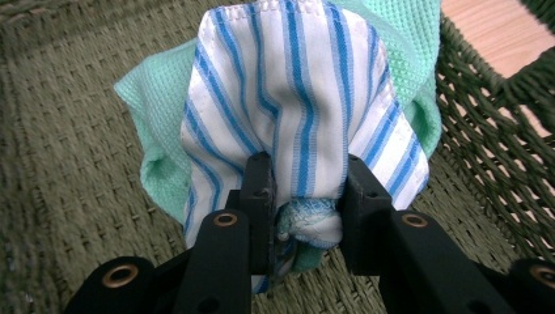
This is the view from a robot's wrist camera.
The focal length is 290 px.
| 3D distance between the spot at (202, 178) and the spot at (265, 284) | 0.048 metres |
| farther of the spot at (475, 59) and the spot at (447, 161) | the spot at (447, 161) |
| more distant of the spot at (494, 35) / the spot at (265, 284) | the spot at (494, 35) |
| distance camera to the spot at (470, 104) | 0.158 metres |
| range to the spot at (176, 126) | 0.113 metres |
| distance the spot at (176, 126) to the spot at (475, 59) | 0.149 metres |
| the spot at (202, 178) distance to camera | 0.114 metres |
